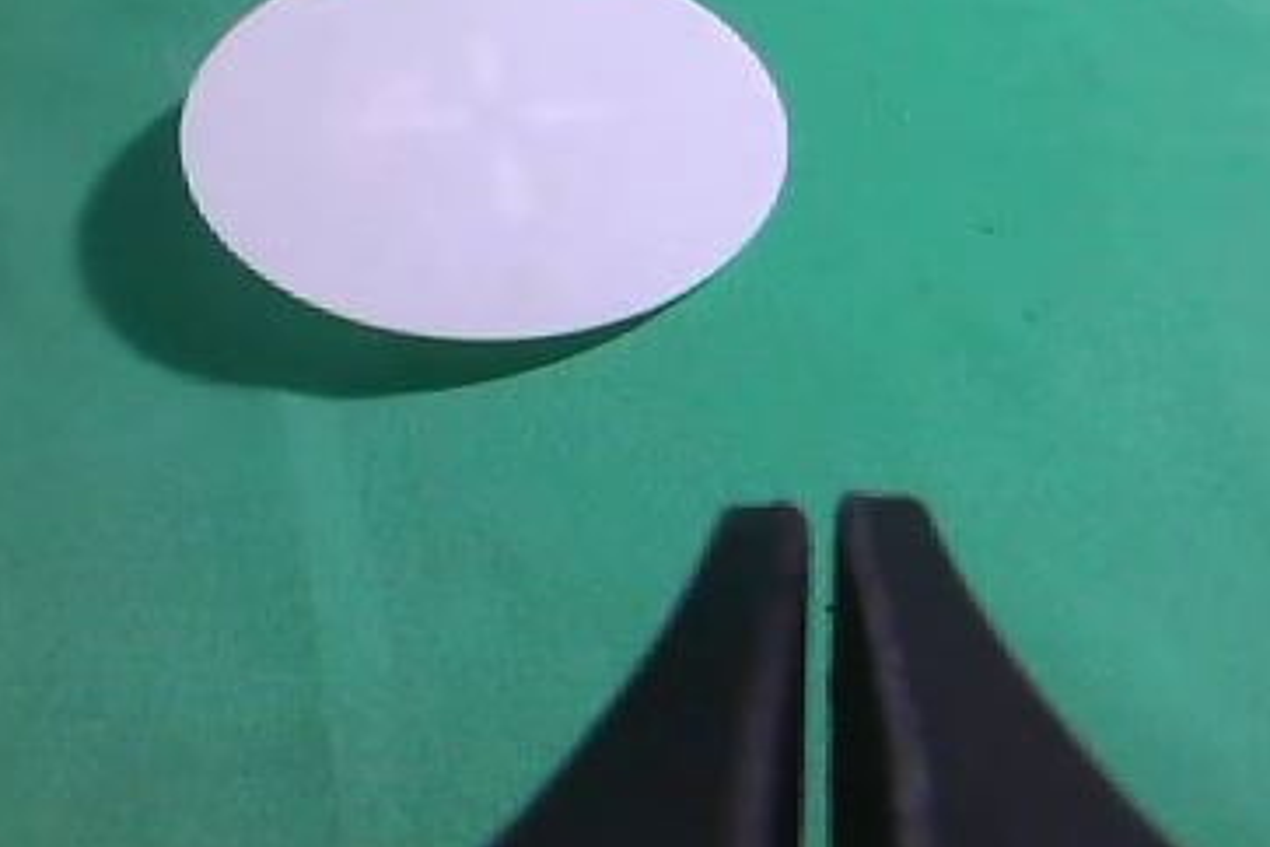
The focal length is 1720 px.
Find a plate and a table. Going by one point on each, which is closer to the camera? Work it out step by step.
Plate: at (484, 138), depth: about 34.8 cm
Table: at (1184, 446), depth: about 29.1 cm
Compare the depths: 29.1 < 34.8
Answer: table
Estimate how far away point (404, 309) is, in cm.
31.1
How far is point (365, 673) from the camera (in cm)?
26.2
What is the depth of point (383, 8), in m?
0.374
